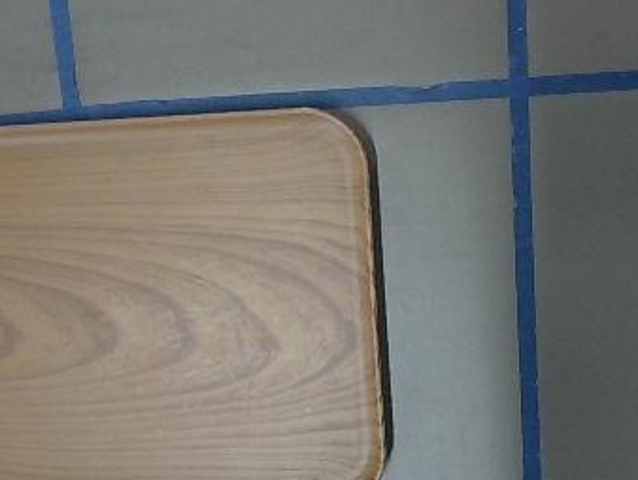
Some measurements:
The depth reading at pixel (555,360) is 47.1 centimetres.
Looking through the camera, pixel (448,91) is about 46.0 centimetres away.
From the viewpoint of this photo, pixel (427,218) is 47.1 centimetres away.
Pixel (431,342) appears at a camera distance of 48.0 centimetres.
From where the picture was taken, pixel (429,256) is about 47.4 centimetres away.
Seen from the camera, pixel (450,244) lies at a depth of 47.1 centimetres.
